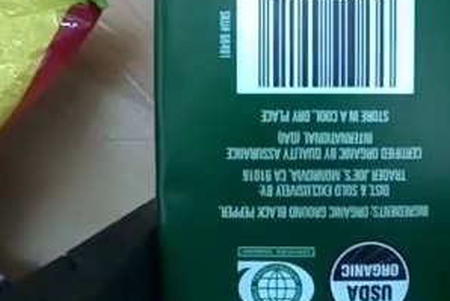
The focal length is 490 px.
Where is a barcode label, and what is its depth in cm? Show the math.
Pixel: (323, 26)
Endpoints: (236, 34), (413, 34)
Apparent size = 413 - 236 = 177 px
True size ≈ 2.8 cm
Distance from the camera = focal length * true size / apparent size = 490 * 2.8 / 177 = 7.8 cm
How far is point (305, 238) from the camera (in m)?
0.080
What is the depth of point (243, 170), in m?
0.080
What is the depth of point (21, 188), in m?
0.111
